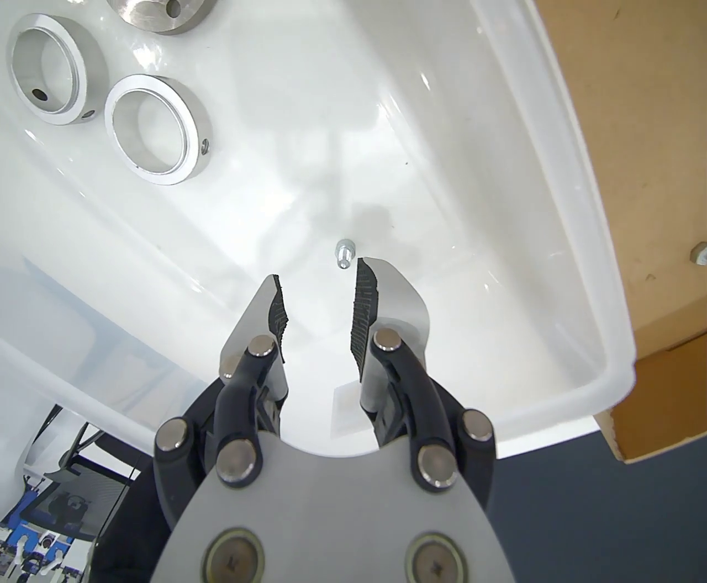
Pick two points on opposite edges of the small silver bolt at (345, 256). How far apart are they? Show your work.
True size ≈ 1.8 cm
Edges: (345, 239), (345, 269)
Size in the image = 269 - 239 = 30 px
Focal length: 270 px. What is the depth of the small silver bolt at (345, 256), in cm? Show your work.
Distance = focal length × true size / size in the image = 270 × 1.8 / 30 = 16.2 cm
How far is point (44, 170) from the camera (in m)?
0.15
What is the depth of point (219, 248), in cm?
17.4
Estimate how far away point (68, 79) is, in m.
0.12
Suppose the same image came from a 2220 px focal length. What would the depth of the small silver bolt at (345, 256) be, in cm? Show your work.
Distance = focal length × true size / size in the image = 2220 × 1.8 / 30 = 133.2 cm
